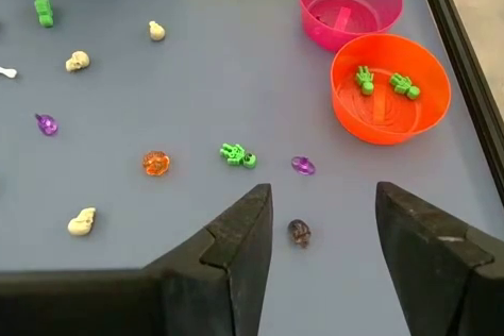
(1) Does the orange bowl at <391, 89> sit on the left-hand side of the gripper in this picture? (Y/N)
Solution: N
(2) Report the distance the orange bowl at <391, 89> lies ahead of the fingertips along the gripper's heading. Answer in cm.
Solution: 28.1 centimetres
